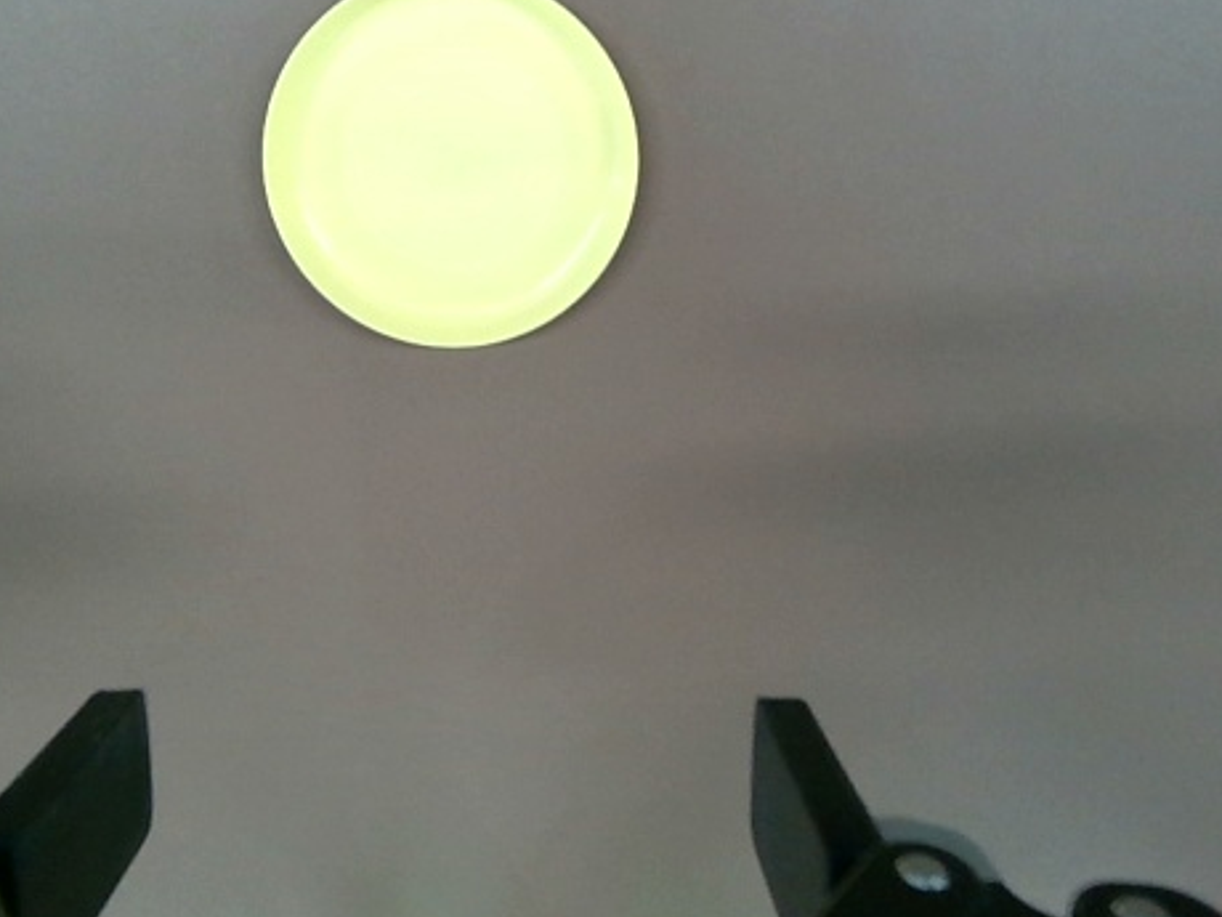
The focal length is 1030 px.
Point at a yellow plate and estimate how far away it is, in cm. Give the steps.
Pixel: (450, 131)
Edge pixels: (264, 158), (636, 158)
Apparent size = 636 - 264 = 372 px
Physical size: about 18.5 cm
Depth = focal length * physical size / apparent size = 1030 * 18.5 / 372 = 51.2 cm
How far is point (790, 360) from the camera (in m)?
0.553
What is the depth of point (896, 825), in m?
0.619
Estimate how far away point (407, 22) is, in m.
0.503
